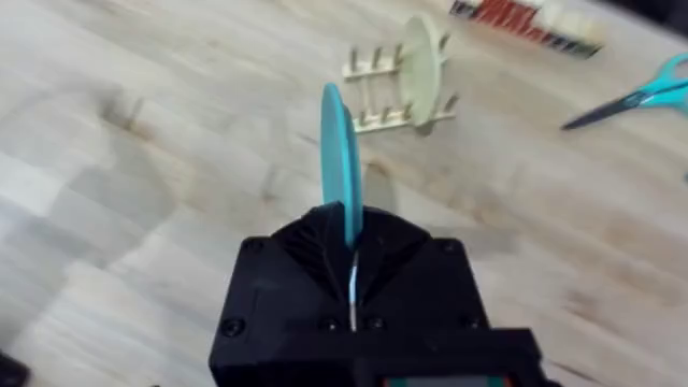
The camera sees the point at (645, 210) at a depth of 47 cm.
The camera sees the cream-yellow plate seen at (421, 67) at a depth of 41 cm.
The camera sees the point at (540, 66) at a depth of 49 cm.
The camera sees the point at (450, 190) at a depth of 47 cm.
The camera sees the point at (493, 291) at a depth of 46 cm.
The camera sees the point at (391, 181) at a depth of 47 cm.
